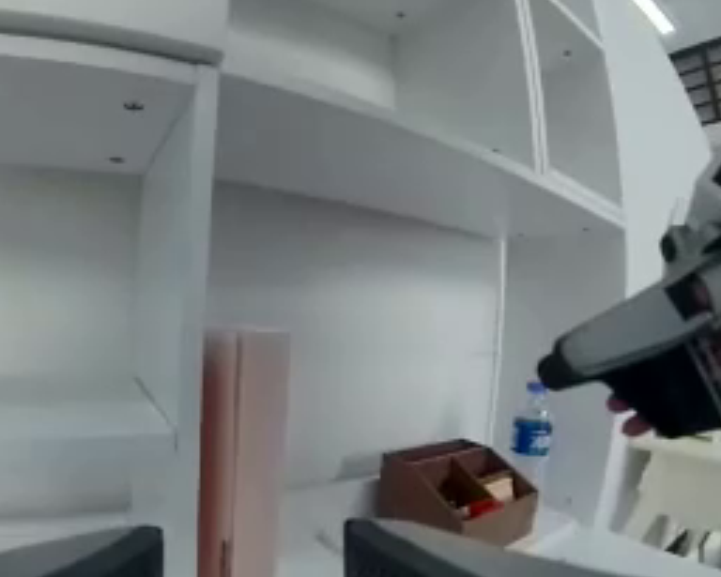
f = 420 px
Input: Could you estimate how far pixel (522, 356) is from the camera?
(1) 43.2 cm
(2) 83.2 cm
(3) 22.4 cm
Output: (2) 83.2 cm
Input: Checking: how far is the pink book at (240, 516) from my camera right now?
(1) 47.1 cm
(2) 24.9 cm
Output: (2) 24.9 cm
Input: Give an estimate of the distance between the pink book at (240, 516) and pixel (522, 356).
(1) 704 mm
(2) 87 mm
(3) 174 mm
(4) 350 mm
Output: (1) 704 mm
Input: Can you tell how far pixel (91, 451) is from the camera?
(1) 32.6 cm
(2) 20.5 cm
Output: (2) 20.5 cm
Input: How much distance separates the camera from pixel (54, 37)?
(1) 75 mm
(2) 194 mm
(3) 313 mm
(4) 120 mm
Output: (2) 194 mm
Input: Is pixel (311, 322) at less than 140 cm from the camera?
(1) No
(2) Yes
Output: (2) Yes
